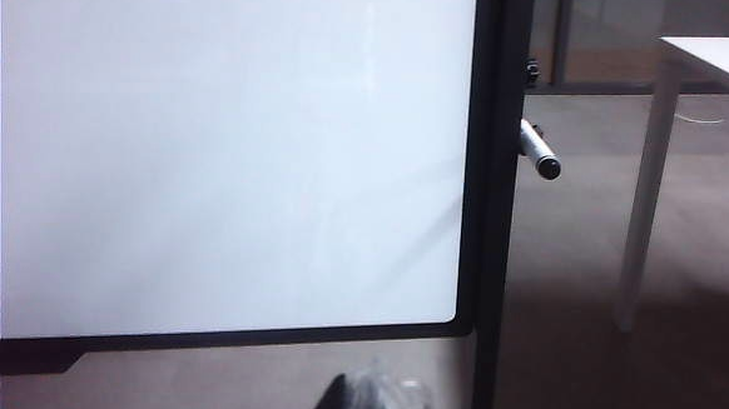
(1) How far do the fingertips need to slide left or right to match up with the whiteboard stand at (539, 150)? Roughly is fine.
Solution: 93 mm to the right.
